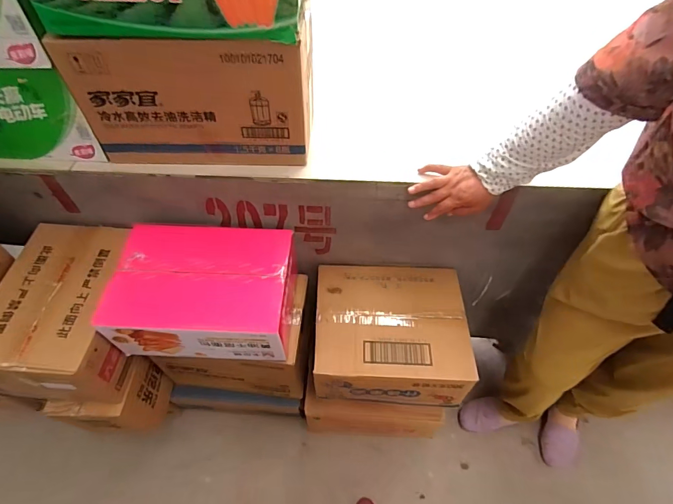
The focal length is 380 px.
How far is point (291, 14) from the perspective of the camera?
57.2cm

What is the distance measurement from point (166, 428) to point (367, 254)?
83.0cm

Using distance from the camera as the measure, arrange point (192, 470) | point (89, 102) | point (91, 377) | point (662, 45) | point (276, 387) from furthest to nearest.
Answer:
point (192, 470)
point (276, 387)
point (91, 377)
point (89, 102)
point (662, 45)

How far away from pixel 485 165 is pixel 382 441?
3.104ft

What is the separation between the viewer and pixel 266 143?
2.555ft

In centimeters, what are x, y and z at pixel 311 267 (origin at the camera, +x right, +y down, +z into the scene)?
(-6.7, 4.1, 102.8)

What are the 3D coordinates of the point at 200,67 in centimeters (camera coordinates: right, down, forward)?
(-23.8, -32.3, 65.7)

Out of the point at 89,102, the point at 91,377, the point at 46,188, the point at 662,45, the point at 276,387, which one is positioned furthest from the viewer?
the point at 276,387

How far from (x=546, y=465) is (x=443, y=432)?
32.4 centimetres

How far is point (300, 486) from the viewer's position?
120.6 centimetres

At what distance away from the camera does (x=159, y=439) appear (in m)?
1.183

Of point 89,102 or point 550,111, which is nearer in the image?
point 550,111

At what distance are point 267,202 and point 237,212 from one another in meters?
0.084

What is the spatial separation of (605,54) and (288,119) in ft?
1.673

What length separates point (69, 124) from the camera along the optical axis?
0.764 metres

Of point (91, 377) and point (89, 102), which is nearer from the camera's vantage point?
point (89, 102)

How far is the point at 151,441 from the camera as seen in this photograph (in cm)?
119.2

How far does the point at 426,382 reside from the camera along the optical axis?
0.873 metres

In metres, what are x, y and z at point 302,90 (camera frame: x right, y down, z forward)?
(-0.063, -0.297, 0.698)

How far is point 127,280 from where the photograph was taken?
0.799m

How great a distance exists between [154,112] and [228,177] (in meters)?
0.185

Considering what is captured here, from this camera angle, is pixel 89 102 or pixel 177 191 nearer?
pixel 89 102

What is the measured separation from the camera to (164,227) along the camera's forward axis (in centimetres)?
90.6
